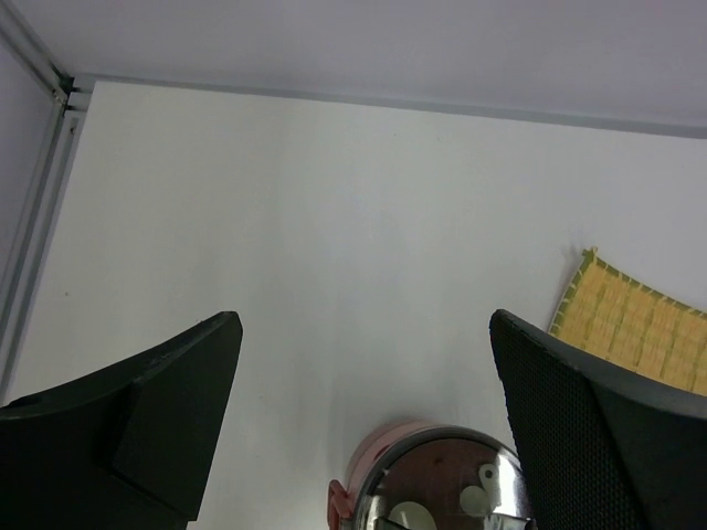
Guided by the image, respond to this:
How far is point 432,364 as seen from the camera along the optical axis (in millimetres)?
508

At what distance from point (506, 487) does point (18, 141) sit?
2.200ft

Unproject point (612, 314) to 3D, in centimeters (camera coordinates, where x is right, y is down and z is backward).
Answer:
(31.9, 6.1, -53.9)

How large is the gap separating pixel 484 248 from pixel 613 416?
0.500 metres

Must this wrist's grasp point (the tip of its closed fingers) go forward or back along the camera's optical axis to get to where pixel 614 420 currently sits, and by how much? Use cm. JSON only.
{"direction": "back", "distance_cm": 7.5}

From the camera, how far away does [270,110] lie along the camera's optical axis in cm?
59.6

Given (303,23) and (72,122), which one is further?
(72,122)

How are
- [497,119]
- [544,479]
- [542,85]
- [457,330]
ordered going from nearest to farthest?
[544,479]
[457,330]
[542,85]
[497,119]

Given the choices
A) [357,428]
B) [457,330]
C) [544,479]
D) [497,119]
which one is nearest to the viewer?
[544,479]

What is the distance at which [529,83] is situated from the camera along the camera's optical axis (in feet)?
1.893

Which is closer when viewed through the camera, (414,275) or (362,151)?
(414,275)

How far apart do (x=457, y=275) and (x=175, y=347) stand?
468 mm

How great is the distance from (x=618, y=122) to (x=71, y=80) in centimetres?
79.4

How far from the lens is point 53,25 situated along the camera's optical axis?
523mm

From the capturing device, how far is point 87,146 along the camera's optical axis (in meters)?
0.558

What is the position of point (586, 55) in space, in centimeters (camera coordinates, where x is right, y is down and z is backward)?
(28.1, -26.0, -52.8)

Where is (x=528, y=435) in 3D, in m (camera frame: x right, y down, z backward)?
(0.045, 0.046, -0.115)

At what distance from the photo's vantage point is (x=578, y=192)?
0.595m

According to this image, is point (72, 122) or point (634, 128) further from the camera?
point (634, 128)

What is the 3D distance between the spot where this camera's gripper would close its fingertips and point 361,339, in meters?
0.368

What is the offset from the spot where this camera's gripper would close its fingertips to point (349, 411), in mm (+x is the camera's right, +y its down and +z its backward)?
(-12, 145, -336)

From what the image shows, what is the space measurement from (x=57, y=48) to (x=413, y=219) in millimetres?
514

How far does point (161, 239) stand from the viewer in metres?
0.528

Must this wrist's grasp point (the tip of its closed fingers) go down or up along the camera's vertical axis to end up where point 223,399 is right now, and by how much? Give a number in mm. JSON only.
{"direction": "down", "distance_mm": 23}

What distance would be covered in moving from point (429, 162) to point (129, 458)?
1.824ft

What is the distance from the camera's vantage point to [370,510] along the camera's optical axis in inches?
11.74

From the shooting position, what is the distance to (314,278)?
1.731 ft
